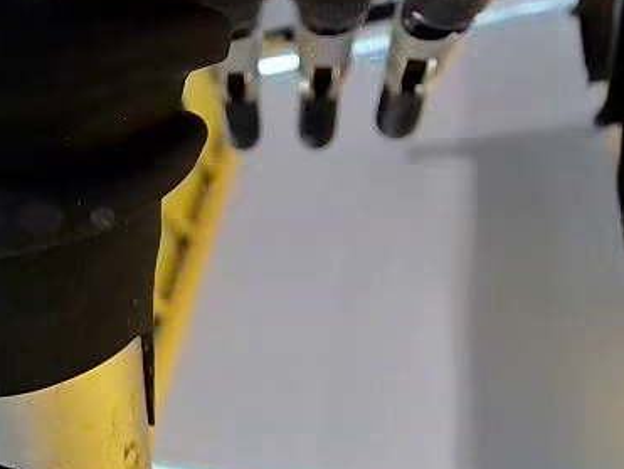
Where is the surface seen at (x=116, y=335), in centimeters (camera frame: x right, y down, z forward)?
(-2.9, 1.5, 7.2)

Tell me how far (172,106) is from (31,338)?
0.118ft

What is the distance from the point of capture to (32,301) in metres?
0.061

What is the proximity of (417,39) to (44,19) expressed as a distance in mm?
128

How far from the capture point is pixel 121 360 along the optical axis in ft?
0.246

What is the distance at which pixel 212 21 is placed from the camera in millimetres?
64

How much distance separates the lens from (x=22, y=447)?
0.240ft

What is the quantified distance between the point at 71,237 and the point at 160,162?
0.048 feet

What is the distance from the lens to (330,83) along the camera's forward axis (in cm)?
18.0

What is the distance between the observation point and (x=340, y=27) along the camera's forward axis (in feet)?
0.488

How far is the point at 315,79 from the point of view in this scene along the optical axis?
0.178m

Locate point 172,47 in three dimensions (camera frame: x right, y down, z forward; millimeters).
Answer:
(-17, -22, 58)

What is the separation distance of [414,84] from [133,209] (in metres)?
0.140

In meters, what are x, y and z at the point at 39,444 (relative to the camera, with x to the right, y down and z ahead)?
(-0.041, 0.032, 0.074)

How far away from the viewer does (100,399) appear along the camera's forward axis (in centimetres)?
7.5

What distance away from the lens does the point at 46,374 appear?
0.222ft

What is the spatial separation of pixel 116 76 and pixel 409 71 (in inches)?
5.39
